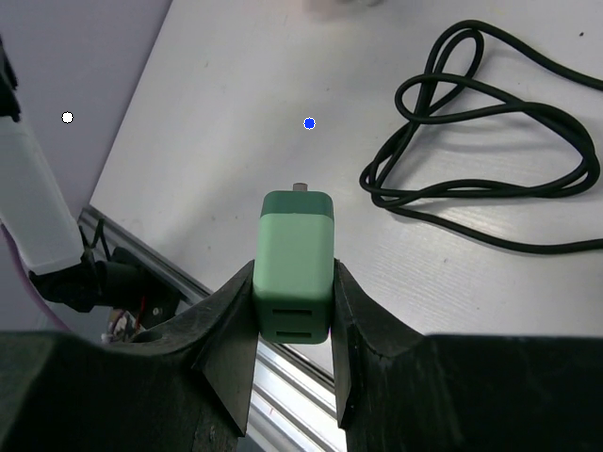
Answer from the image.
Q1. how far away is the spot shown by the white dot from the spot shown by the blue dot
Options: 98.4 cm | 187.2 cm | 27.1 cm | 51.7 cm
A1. 51.7 cm

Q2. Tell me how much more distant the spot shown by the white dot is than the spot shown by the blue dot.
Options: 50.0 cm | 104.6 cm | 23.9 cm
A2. 23.9 cm

